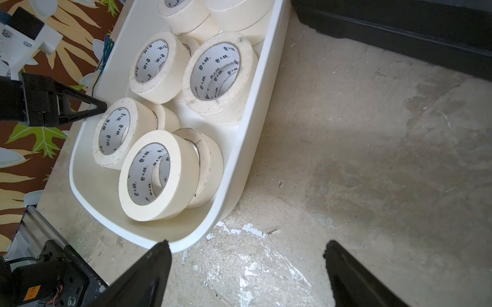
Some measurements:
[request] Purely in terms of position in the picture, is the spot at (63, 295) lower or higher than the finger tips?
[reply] Lower
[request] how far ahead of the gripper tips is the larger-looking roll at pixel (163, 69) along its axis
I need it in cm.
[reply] 24
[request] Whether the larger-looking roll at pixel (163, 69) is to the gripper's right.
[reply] Nope
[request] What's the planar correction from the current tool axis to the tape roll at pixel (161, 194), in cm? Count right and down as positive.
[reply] -11, 5
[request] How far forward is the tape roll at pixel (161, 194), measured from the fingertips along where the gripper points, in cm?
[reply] 11
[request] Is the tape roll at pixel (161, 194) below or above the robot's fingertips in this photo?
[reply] Above
